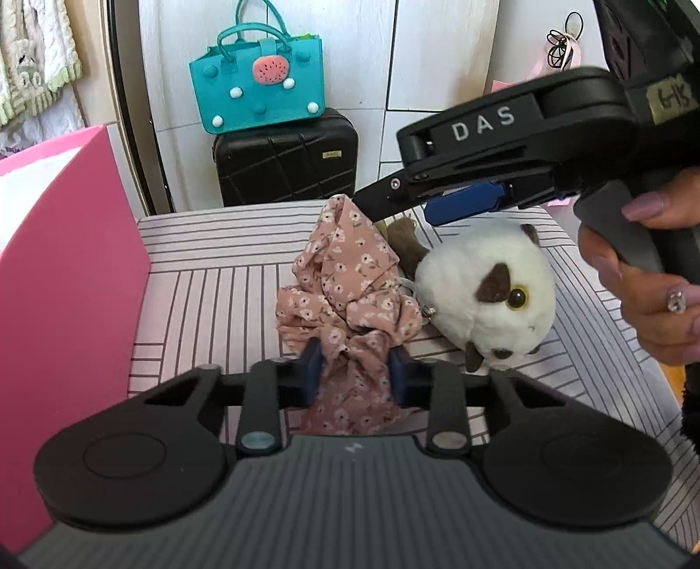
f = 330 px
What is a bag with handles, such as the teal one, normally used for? Carrying personal belongings
Report the depth value at the white plush toy seen at column 490, row 288. Around 12.8 centimeters.
How far back from point column 314, row 519 is the striped table seen at column 206, row 297 along the optical axis? Around 15.4 centimeters.
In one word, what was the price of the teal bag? Unknown
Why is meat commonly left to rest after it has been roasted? Resting helps the meat retain its juices when it is carved.
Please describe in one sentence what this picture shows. A black gripper faces a striped surface holding a pink floral cloth and a white plush toy, while a hand holds a black device at the right and a teal bag stands in the background.
